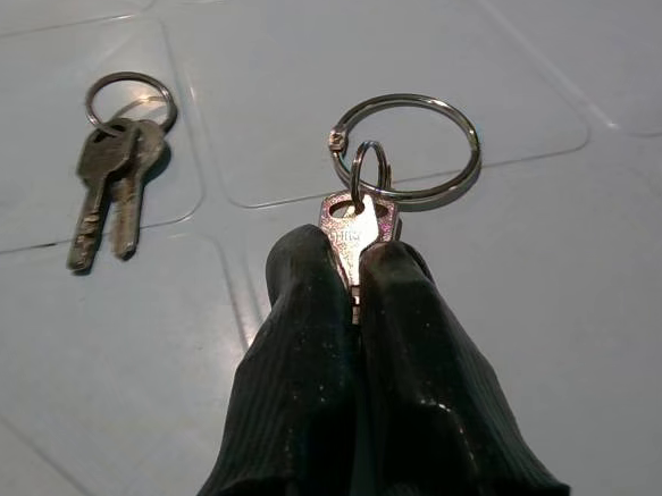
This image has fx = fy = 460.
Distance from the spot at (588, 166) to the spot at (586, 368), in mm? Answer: ~61 millimeters
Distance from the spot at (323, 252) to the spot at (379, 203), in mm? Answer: ~31 millimeters
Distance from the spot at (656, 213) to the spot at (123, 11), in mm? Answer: ~193 millimeters
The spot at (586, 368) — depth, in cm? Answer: 10.0 centimeters or so.
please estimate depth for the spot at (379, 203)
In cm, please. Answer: I'd estimate 11.4 centimeters.
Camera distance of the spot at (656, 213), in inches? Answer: Roughly 4.8 inches.
